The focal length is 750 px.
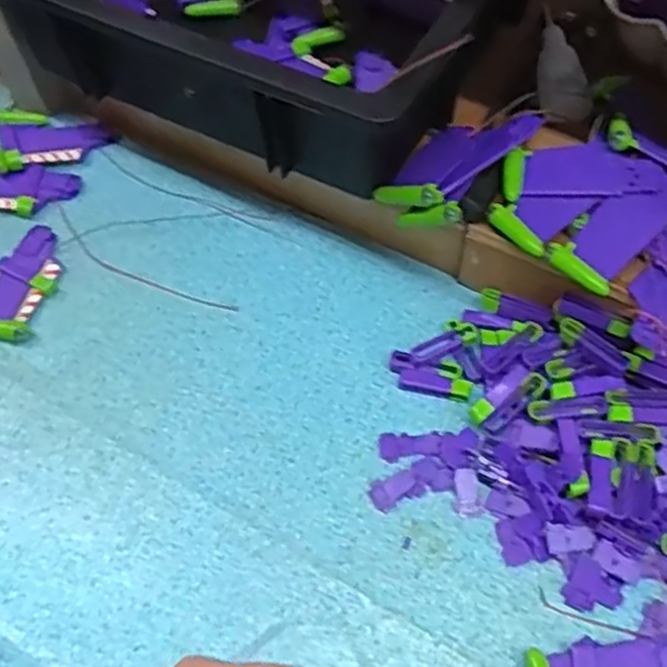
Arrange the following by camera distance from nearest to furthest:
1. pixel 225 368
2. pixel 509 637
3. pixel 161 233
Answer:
1. pixel 509 637
2. pixel 225 368
3. pixel 161 233

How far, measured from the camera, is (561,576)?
1.313 ft

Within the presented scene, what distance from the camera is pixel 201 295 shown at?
1.694ft

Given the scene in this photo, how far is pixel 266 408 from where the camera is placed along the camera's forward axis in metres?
0.468

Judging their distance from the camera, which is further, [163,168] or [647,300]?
[163,168]

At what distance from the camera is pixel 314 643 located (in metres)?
0.391

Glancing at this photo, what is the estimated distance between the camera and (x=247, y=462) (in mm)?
448

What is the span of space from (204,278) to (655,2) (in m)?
0.382

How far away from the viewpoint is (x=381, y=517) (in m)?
0.425

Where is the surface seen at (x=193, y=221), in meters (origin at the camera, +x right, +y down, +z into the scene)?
(-0.101, -0.082, 0.550)

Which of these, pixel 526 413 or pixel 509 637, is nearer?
pixel 509 637

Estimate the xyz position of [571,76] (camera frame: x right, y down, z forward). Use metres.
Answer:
(0.160, -0.172, 0.493)

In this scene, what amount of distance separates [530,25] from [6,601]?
518 millimetres

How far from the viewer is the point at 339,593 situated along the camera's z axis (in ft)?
1.323

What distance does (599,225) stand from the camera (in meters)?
0.435

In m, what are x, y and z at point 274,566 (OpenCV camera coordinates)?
(-0.032, 0.128, 0.414)

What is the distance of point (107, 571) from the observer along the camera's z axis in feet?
1.375

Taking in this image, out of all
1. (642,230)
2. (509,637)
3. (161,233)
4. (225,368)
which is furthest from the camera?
(161,233)

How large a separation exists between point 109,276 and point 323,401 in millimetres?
181

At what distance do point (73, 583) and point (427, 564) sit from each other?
19.3 cm

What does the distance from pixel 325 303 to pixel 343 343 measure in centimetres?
3.4

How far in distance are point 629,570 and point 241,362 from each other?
0.850 ft

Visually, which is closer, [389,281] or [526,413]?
[526,413]
